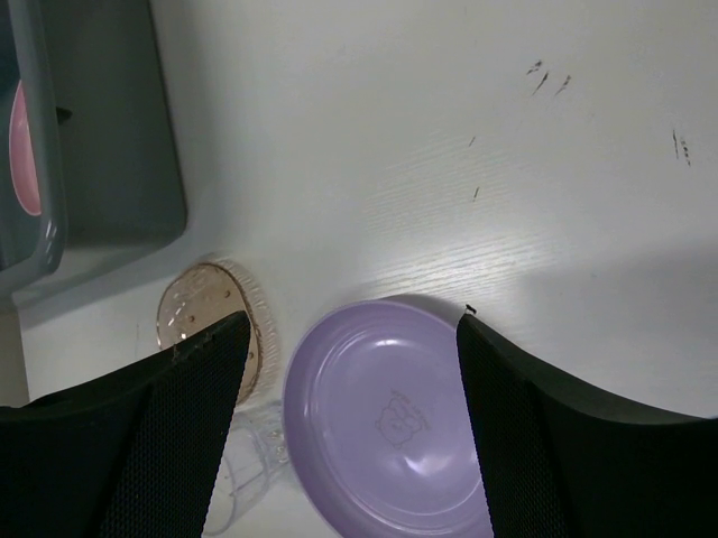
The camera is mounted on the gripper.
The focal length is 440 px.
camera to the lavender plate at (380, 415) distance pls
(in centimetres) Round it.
35
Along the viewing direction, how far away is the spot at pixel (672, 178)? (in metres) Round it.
0.25
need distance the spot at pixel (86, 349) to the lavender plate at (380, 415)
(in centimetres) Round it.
45
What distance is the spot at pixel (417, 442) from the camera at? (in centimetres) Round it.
33
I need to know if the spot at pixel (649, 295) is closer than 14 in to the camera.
yes
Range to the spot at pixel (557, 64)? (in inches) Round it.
11
